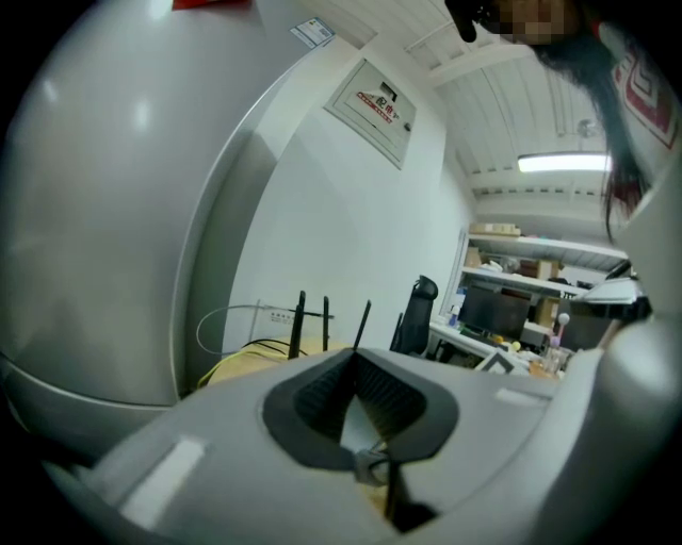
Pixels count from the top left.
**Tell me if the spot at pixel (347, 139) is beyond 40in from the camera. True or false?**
false

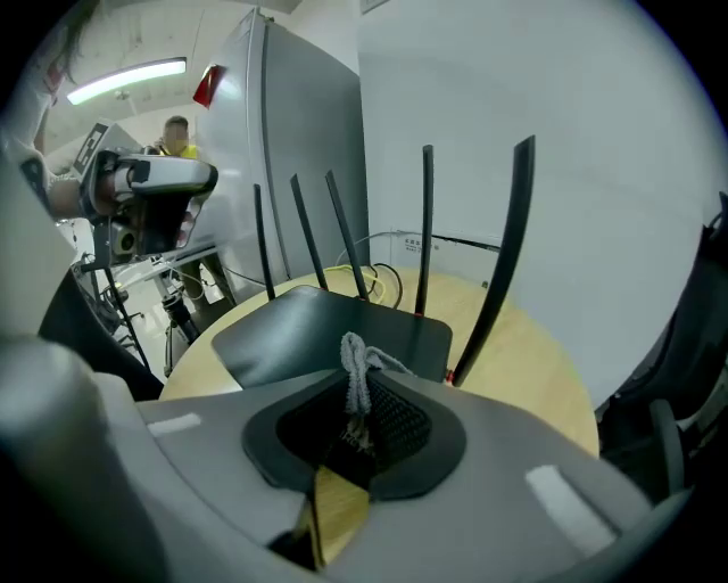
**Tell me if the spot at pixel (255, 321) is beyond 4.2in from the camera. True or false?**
true

